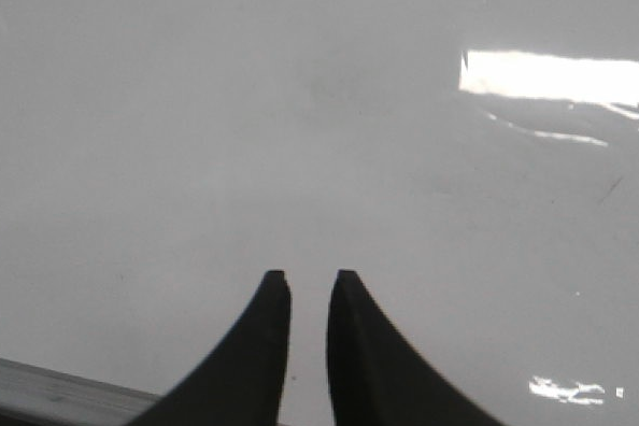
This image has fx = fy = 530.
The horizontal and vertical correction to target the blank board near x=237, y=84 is 34 millimeters left and 15 millimeters up.
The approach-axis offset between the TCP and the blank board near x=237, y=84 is 159 millimeters.
